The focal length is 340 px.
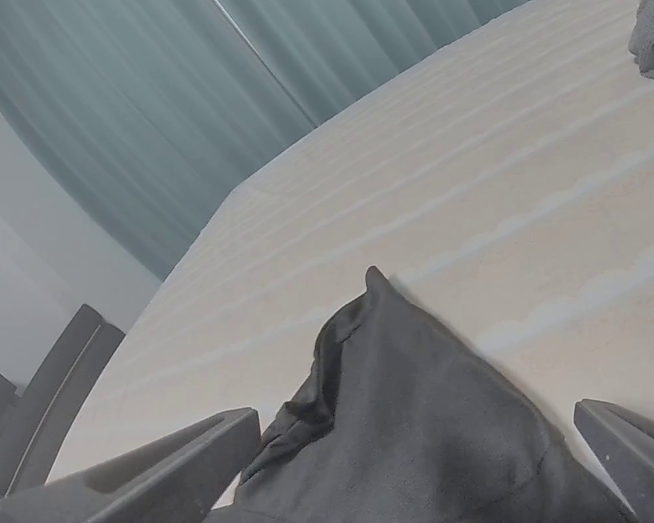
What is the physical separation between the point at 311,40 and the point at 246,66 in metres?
0.318

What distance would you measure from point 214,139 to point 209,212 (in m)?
0.475

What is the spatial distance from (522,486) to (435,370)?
6.8 cm

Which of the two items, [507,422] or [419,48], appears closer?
[507,422]

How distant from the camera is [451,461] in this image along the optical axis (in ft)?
0.399

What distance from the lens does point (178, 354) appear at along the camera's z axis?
490mm

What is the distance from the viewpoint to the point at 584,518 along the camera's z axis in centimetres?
7.1

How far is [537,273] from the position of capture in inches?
6.30

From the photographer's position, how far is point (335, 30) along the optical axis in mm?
1161

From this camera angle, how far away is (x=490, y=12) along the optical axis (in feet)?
3.153

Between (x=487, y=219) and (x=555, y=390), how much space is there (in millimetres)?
135

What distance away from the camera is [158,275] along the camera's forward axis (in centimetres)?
250.6

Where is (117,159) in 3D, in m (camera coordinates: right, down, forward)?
(-1.245, -0.564, 1.863)

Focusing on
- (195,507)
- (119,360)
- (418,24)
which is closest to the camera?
(195,507)

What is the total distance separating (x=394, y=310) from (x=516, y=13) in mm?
930

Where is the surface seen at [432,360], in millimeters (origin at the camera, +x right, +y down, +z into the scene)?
(50, 49, 159)

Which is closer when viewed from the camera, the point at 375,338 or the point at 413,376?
the point at 413,376

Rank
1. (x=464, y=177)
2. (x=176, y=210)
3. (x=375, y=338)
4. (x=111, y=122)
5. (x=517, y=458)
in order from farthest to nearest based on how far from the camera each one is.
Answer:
1. (x=176, y=210)
2. (x=111, y=122)
3. (x=464, y=177)
4. (x=375, y=338)
5. (x=517, y=458)

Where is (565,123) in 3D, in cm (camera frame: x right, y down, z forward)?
(19.4, -11.6, 22.5)

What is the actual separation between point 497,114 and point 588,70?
0.368ft

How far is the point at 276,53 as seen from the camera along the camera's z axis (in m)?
1.277

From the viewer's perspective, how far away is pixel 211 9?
1.225 m
